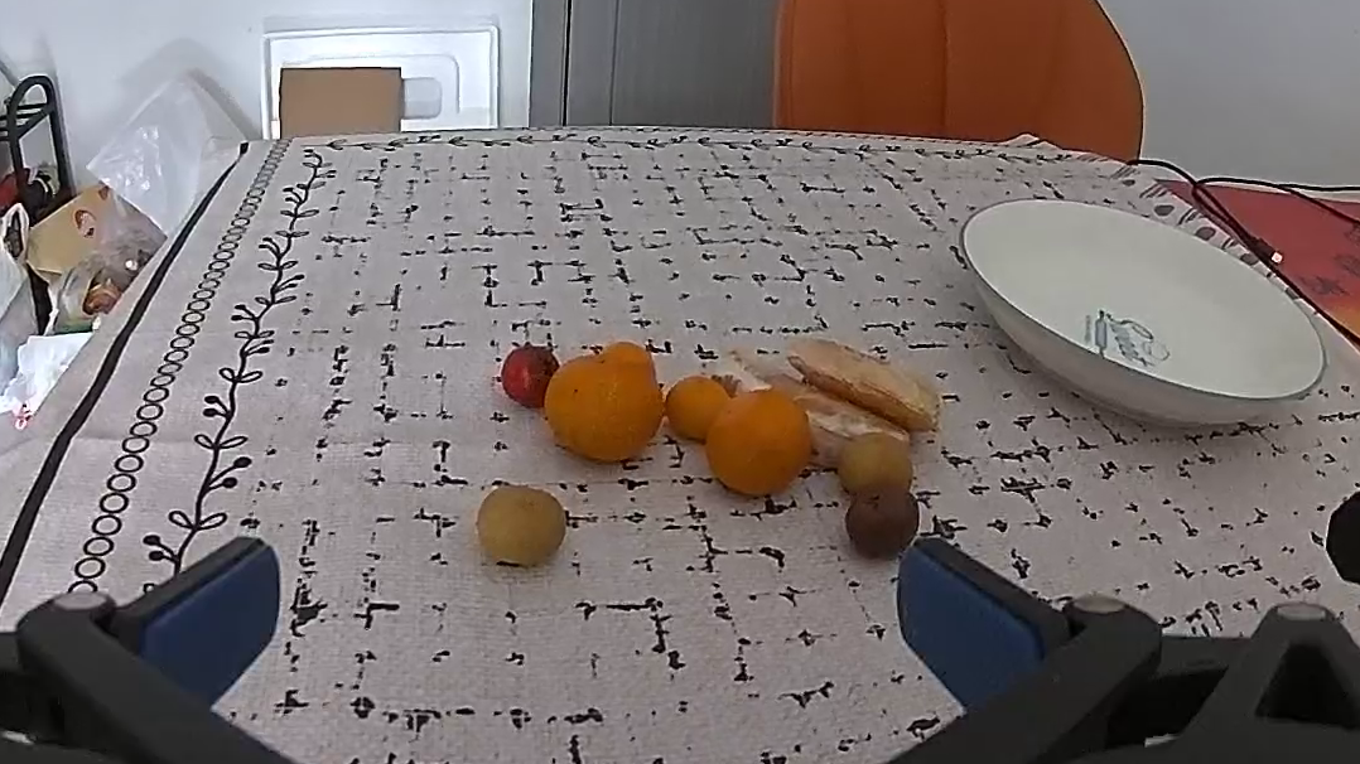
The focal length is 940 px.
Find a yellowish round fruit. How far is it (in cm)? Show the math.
Pixel: (521, 525)
Edge pixels: (473, 522), (566, 531)
Size in the image = √((566 − 473)² + (531 − 522)²) = 93 px
True size ≈ 2.9 cm
Distance from the camera = focal length × true size / size in the image = 940 × 2.9 / 93 = 29.3 cm
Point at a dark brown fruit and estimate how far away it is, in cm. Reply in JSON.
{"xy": [879, 521], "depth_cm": 29.6}
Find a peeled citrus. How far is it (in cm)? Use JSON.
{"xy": [862, 385], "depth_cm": 34.9}
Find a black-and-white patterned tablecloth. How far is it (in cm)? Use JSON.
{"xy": [377, 289], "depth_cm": 44.0}
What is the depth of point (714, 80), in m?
1.862
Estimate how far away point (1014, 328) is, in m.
0.391
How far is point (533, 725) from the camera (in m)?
0.237
